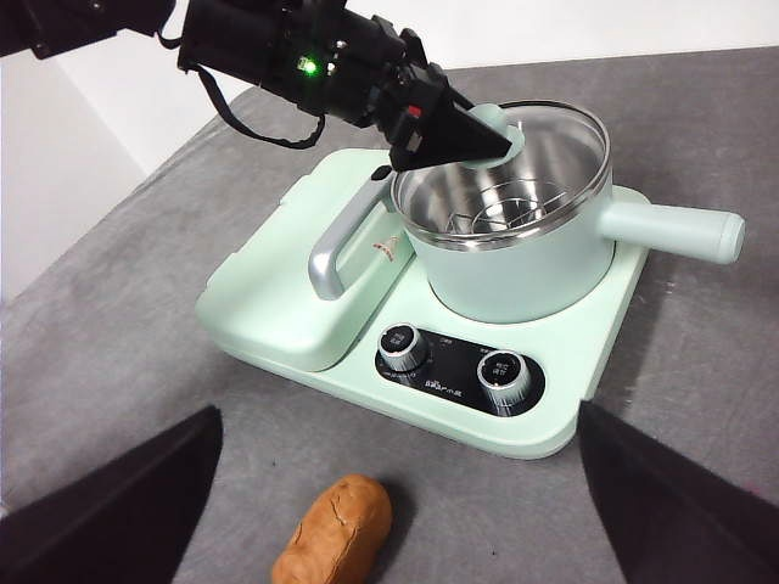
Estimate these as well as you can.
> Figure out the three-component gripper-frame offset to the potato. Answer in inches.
Left by 1.6 inches / down by 8.1 inches / forward by 6.6 inches
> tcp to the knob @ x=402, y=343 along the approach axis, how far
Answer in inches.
10.4 inches
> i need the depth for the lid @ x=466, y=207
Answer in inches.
17.1 inches
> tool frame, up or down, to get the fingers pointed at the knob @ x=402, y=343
Down
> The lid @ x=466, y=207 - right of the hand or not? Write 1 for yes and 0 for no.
1
